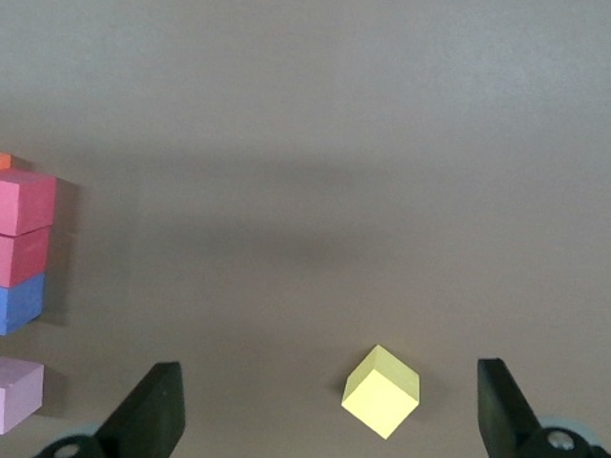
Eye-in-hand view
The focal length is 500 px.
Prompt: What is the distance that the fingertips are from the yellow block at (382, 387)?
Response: 41.3 centimeters

